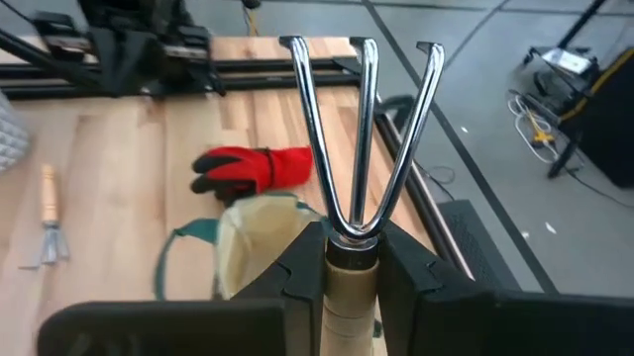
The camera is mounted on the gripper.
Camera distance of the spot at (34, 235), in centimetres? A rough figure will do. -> 41 centimetres.
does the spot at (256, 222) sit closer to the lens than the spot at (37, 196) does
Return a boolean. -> True
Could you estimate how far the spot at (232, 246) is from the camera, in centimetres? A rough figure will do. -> 32 centimetres.
